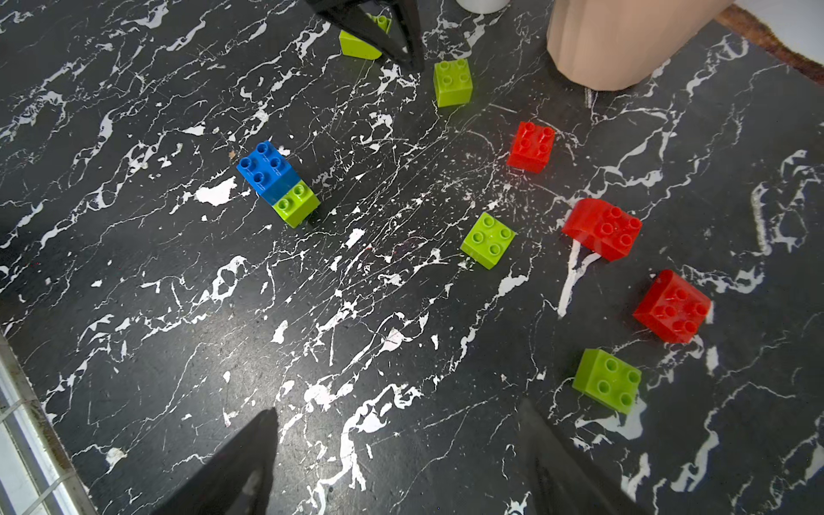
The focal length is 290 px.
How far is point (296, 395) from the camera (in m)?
0.236
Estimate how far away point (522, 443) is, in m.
0.094
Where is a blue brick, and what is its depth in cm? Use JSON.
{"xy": [268, 172], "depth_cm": 21.8}
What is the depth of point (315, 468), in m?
0.223
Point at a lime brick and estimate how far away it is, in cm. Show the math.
Pixel: (607, 378)
Opposite edges: (597, 400), (619, 359)
Apparent size = √((619 − 597)² + (400 − 359)²) = 47 px
Physical size ≈ 3.2 cm
Distance = focal length × physical size / apparent size = 290 × 3.2 / 47 = 19.7 cm
